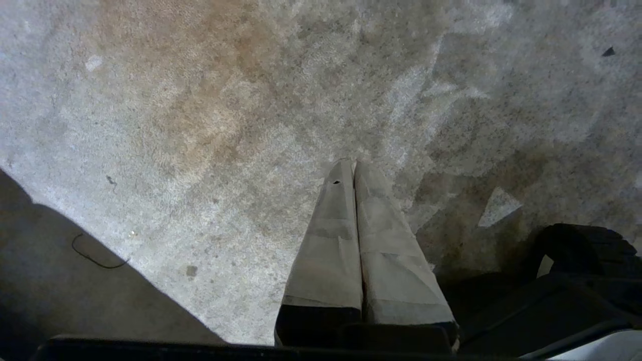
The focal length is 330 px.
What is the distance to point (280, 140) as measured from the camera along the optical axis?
0.461 m

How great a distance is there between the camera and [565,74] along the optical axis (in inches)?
16.35

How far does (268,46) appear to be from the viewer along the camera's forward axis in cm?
42.5

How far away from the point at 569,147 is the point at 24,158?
0.798 metres

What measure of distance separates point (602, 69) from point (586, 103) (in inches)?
1.66

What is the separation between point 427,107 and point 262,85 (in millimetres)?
226

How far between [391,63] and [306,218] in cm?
24.9

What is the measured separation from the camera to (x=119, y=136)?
0.473 metres

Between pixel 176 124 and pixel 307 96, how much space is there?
19.2cm

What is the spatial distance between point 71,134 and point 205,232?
243 millimetres

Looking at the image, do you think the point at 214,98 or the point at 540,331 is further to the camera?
the point at 214,98

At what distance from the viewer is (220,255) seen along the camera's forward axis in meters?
0.524

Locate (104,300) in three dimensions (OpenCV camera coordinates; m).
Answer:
(-0.378, 0.197, 0.565)

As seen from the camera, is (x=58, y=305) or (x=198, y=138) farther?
(x=58, y=305)

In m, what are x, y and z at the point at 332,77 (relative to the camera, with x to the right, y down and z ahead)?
(0.017, -0.147, 0.433)

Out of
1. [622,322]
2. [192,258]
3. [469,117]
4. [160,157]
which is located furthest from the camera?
[192,258]

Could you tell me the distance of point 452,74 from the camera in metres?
0.423

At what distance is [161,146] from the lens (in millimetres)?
474

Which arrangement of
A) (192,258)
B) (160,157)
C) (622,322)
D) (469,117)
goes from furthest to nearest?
(192,258)
(160,157)
(469,117)
(622,322)

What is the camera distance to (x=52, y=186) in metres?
0.504

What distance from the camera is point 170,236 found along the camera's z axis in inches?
20.43

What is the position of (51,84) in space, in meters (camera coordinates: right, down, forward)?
(-0.380, -0.146, 0.456)

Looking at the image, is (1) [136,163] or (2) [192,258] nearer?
(1) [136,163]
